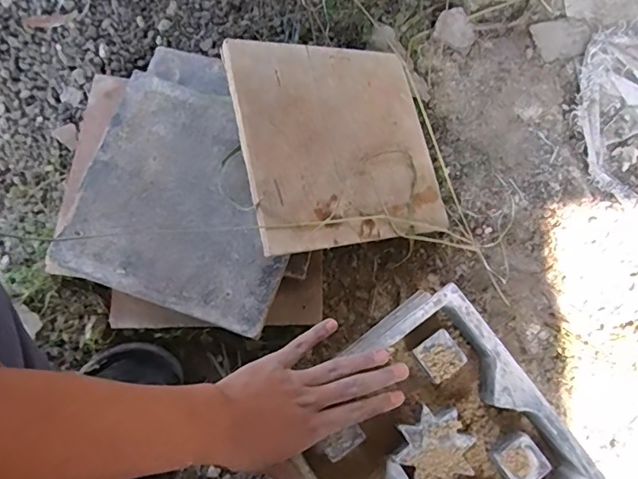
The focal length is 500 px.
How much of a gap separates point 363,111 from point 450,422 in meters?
0.36

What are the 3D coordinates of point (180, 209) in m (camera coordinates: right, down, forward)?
(-0.157, -0.034, 0.560)

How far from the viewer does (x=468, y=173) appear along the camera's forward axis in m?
0.66

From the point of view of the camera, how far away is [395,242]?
633 mm

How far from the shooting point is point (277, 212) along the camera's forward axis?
0.52 meters

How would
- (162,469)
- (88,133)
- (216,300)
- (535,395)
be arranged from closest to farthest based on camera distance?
(162,469), (535,395), (216,300), (88,133)

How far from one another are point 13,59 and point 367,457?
2.147ft

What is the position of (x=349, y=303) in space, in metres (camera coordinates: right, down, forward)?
(0.038, 0.079, 0.615)

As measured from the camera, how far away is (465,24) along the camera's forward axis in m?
0.68

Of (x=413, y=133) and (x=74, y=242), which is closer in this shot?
(x=74, y=242)

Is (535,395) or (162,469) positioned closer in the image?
(162,469)

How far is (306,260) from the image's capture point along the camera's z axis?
57.2 centimetres

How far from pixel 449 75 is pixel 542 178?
0.19 metres

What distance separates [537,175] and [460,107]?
0.452ft

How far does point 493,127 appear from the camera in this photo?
0.67 metres

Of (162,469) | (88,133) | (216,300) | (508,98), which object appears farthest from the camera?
(508,98)

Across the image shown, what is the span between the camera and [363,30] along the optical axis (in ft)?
2.23

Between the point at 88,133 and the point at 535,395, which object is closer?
the point at 535,395

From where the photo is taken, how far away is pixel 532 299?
62.1 cm

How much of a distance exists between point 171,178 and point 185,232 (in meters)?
0.07

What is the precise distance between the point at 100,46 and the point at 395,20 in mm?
395

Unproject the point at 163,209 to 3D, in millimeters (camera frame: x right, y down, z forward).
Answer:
(-175, -34, 560)

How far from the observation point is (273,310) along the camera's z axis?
590 mm
